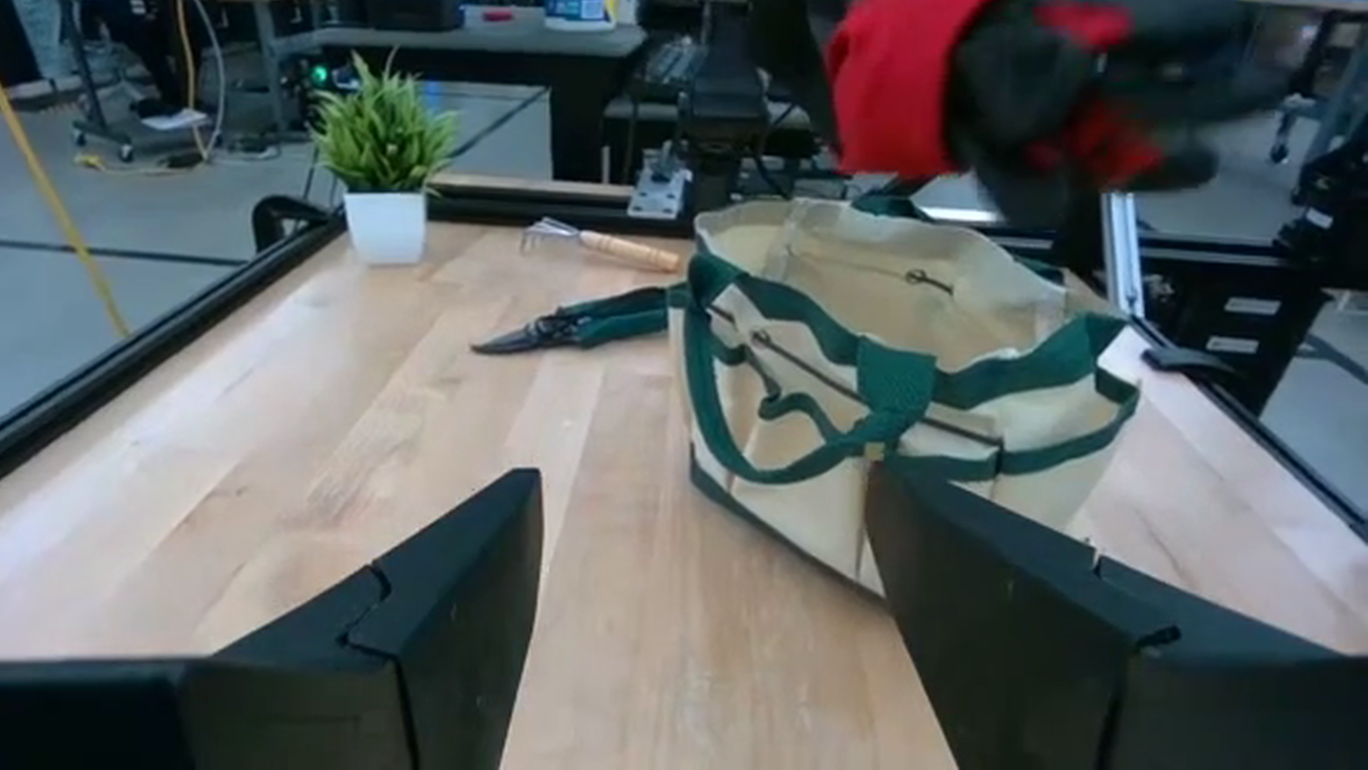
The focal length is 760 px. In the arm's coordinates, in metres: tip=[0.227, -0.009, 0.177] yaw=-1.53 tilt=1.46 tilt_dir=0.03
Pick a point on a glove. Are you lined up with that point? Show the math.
Glove: at (938, 61)
Going straight down, the gripper lands: below the picture
Gap right in the picture ≈ 0.092 m
Gap up in the picture ≈ 0.183 m
Picture right, in the arm's axes = (cos(yaw), sin(yaw)) = (cos(-1.53), sin(-1.53)) = (0.041, -0.999)
Picture up, in the arm's axes = (-sin(yaw), cos(yaw)) = (0.999, 0.041)
Move = gap right × picture right + gap up × picture up = 0.092 × (0.041, -0.999) + 0.183 × (0.999, 0.041) = (0.187, -0.084) m
New position = tip + move = (0.227, -0.009) + (0.187, -0.084) = (0.414, -0.093) m
Distance to move = √(0.187² + (-0.084)²) = 0.205 m
Lined up (within 0.02 m)? 0.205 ≥ 0.02, so no
